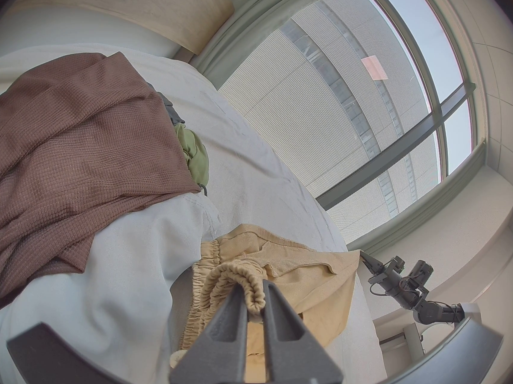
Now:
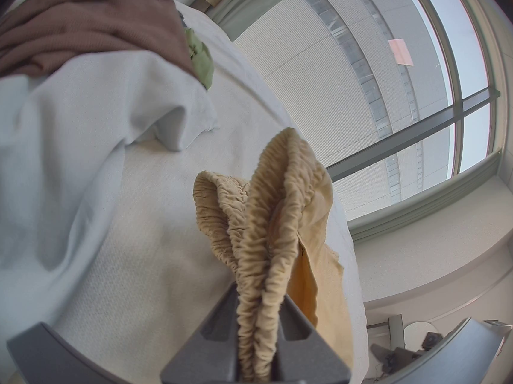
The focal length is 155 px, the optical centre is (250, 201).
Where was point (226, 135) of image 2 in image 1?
[228, 226]
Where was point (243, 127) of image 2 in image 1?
[240, 206]
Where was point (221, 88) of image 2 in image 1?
[215, 167]
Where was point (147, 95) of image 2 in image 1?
[172, 258]
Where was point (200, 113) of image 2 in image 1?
[208, 233]
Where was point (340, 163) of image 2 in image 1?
[334, 189]
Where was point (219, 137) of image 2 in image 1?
[223, 232]
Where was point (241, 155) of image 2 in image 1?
hidden
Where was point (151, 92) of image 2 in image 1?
[174, 254]
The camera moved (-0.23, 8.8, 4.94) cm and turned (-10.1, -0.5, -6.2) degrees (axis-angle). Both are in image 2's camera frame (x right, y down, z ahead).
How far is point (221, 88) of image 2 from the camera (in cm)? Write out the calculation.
Match in image 1: (215, 167)
Lens distortion: too large to triangulate
Depth by eye ≈ 26.1 cm
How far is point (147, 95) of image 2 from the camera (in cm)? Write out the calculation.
Match in image 1: (172, 258)
Lens distortion: too large to triangulate
Depth by eye ≈ 7.7 cm
